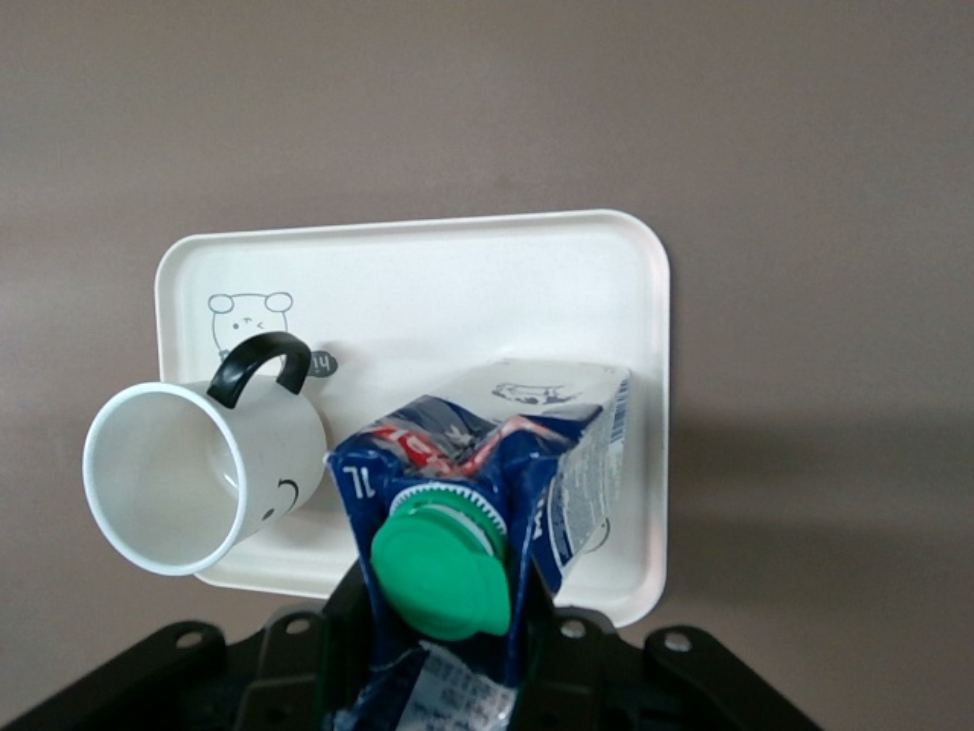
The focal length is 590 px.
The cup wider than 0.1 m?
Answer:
No.
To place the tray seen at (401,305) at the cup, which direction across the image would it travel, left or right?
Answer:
Left.
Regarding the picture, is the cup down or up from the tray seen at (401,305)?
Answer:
Down.
